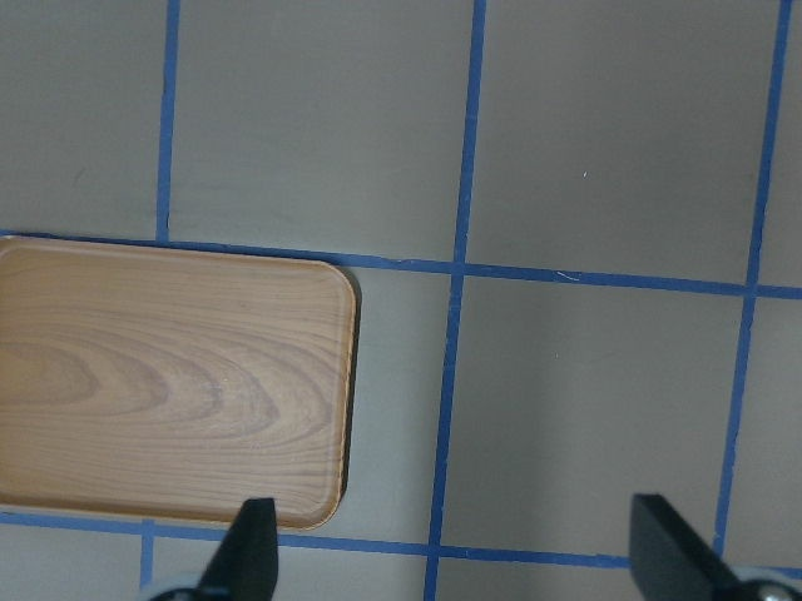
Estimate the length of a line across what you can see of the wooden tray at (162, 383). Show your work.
Real size ≈ 22.7 cm
Opposite edges: (161, 517), (182, 250)
Size in the image = sqrt((182 - 161)^2 + (517 - 250)^2) = 268 px
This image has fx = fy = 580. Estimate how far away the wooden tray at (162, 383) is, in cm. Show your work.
Depth = focal length * real size / size in the image = 580 * 22.7 / 268 = 49.1 cm
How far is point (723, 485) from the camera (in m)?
0.493
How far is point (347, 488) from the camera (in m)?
0.491
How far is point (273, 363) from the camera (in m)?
0.483
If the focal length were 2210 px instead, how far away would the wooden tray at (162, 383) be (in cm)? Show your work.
Depth = focal length * real size / size in the image = 2210 * 22.7 / 268 = 187.2 cm
